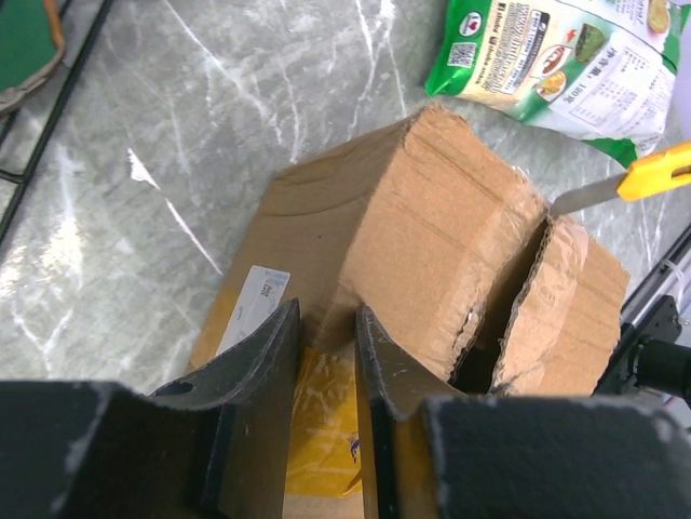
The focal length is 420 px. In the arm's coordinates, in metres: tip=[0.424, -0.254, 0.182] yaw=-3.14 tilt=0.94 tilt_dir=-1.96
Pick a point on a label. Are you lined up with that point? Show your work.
Label: at (265, 285)
Where the gripper would land if it went straight down: (327, 312)
Offset right in the picture ≈ -0.006 m
Offset up in the picture ≈ 0.005 m
Picture right, in the arm's axes = (cos(yaw), sin(yaw)) = (cos(-3.14), sin(-3.14)) = (-1.000, -0.002)
Picture up, in the arm's axes = (-sin(yaw), cos(yaw)) = (0.002, -1.000)
Move = offset right · picture right + offset up · picture up = -0.006 · (-1.000, -0.002) + 0.005 · (0.002, -1.000) = (0.006, -0.005) m
Target = tip + move = (0.424, -0.254) + (0.006, -0.005) = (0.430, -0.259) m
Distance to move = √(0.006² + (-0.005)²) = 0.008 m
Lined up (within 0.02 m)? 0.008 < 0.02, so yes
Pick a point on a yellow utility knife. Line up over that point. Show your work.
Yellow utility knife: at (661, 172)
Where the gripper would land if it went straight down: (327, 312)
Offset right in the picture ≈ 0.119 m
Offset up in the picture ≈ 0.054 m
Picture right, in the arm's axes = (cos(yaw), sin(yaw)) = (cos(-3.14), sin(-3.14)) = (-1.000, -0.002)
Picture up, in the arm's axes = (-sin(yaw), cos(yaw)) = (0.002, -1.000)
Move = offset right · picture right + offset up · picture up = 0.119 · (-1.000, -0.002) + 0.054 · (0.002, -1.000) = (-0.119, -0.054) m
Target = tip + move = (0.424, -0.254) + (-0.119, -0.054) = (0.305, -0.308) m
Distance to move = √((-0.119)² + (-0.054)²) = 0.131 m
Lined up already (within 0.02 m)? 0.131 ≥ 0.02, so no
